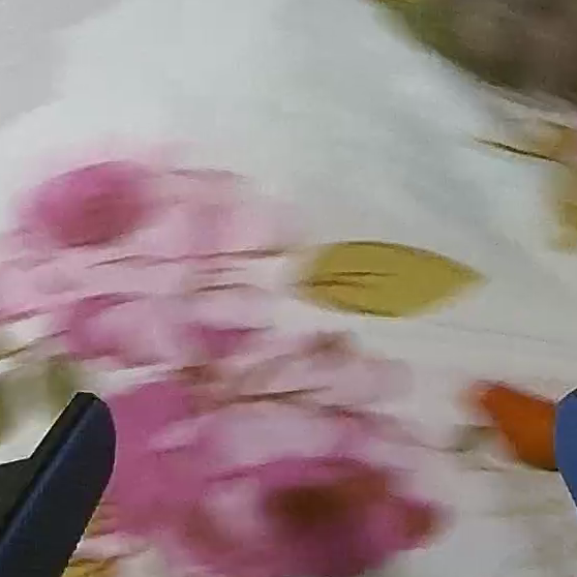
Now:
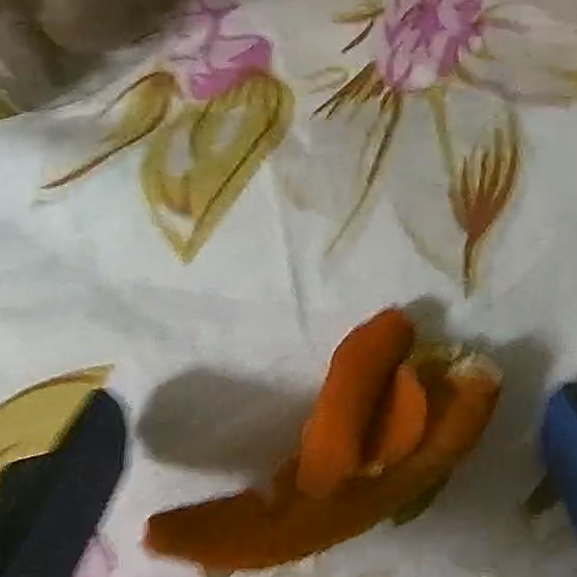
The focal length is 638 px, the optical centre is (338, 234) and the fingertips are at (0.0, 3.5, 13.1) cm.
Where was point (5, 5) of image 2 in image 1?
[516, 6]
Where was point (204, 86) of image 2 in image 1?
out of view
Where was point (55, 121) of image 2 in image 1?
[492, 100]
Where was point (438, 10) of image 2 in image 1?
out of view
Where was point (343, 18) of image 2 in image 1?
out of view
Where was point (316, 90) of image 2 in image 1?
out of view
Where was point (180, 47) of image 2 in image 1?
out of view
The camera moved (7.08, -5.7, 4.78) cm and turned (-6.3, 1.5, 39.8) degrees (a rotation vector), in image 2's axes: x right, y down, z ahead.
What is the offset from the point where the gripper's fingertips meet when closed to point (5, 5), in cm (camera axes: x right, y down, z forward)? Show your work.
In image 1: (516, 6)
Lens distortion: too large to triangulate
Depth ~ 15.5 cm
Right of the camera ~ -9.4 cm
Down from the camera ~ -6.5 cm
From the fingertips = (right, down, depth) - fingertips = (-9.4, -6.5, 15.5) - (0.0, 3.5, 13.1) = (-9.4, -10.0, 2.4) cm
Between the fingers? no
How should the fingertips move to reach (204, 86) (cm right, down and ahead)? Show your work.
In image 1: out of view, so can't triangulate
Depth ~ 14.4 cm
Right of the camera ~ -3.1 cm
Down from the camera ~ -3.5 cm
From the fingertips = (right, down, depth) - fingertips = (-3.1, -3.5, 14.4) - (0.0, 3.5, 13.1) = (-3.1, -7.0, 1.3) cm
Between the fingers? no
